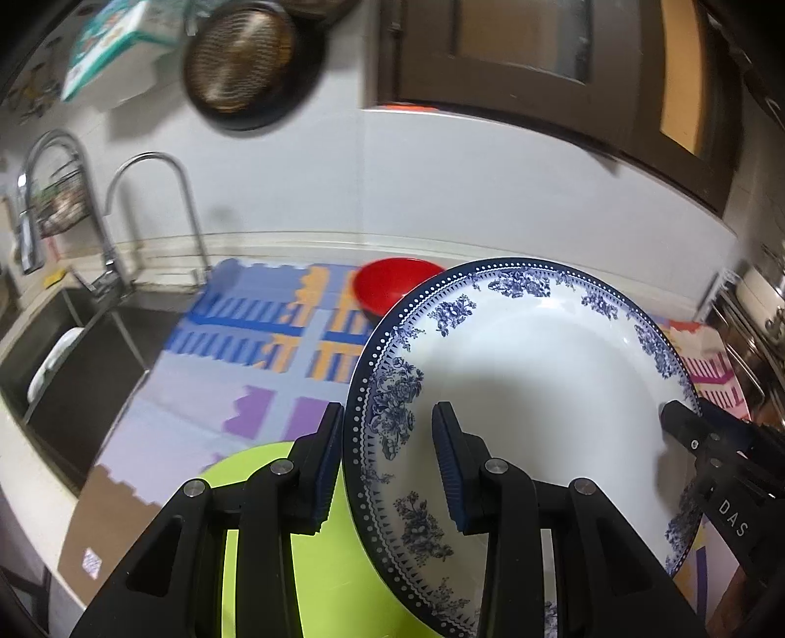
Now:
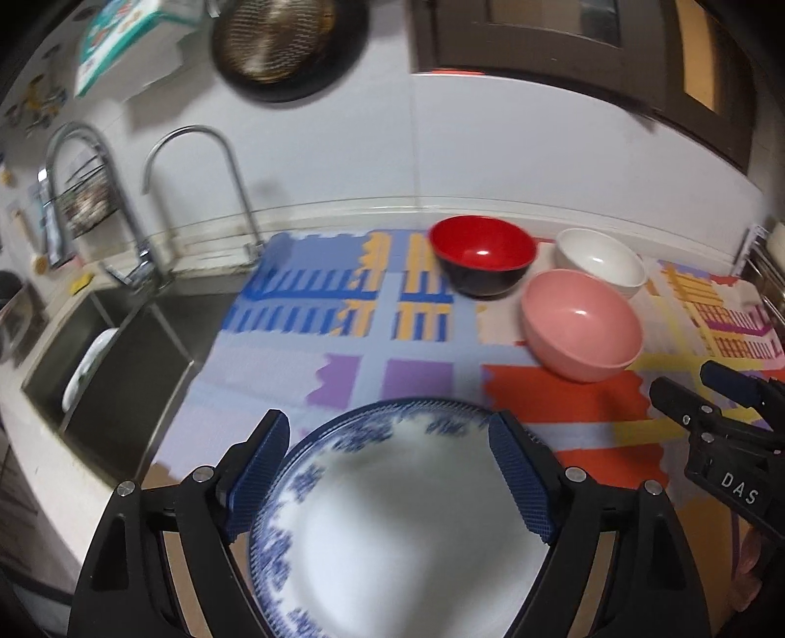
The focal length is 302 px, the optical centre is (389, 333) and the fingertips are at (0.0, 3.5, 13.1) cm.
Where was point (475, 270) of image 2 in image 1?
[383, 317]
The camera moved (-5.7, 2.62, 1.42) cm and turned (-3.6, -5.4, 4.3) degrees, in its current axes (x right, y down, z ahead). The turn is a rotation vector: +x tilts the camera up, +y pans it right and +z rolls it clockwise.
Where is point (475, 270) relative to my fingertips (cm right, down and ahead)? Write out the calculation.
Same point in image 1: (383, 317)
Lens distortion: small
Without the rotation = (383, 317) rotated by (3.6, 5.4, -4.3) degrees = (410, 297)
Shift in x = 410 − 475 = -65 px
Pixels from centre = 410 − 389 = 21 px
Depth = (focal length × move right − pixels from centre × move ahead) ÷ shift = (302 × (-5.7) − 21 × 1.42) ÷ (-65) = (-1721.4 − 29.82) ÷ (-65) = -1751.22 ÷ (-65) = 26.9 cm
Right of the camera ≈ 8.0 cm
Down from the camera ≈ -5.9 cm
Offset = (right, down, depth) − fingertips = (8.0, -5.9, 26.9) − (0.0, 3.5, 13.1) = (8.0, -9.4, 13.8) cm
If I closed now, would that point be between the fingertips? no
